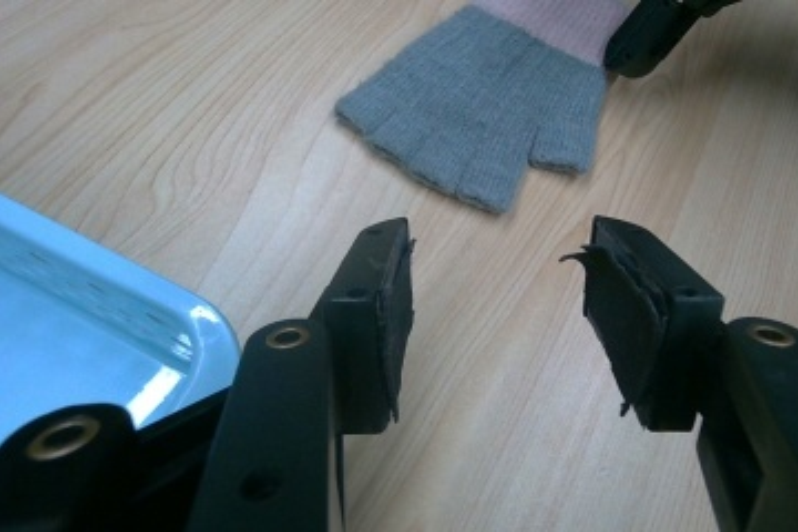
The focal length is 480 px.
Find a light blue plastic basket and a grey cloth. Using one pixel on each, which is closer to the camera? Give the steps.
Light blue plastic basket: at (114, 338), depth ≈ 16.4 cm
Grey cloth: at (479, 105), depth ≈ 23.4 cm
Depths: 16.4 < 23.4
Closer: light blue plastic basket
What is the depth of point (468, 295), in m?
0.195
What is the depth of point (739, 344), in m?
0.070
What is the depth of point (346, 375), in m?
0.082
